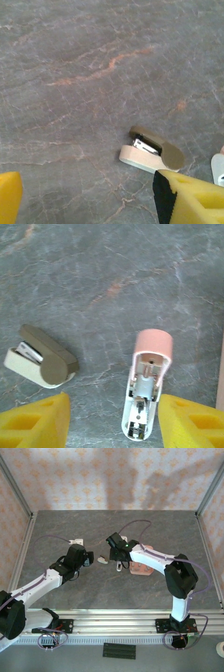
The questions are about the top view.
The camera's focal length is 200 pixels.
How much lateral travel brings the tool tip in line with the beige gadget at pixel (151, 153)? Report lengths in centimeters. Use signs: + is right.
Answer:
7.1
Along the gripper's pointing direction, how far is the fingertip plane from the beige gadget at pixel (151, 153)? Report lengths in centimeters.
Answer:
10.7
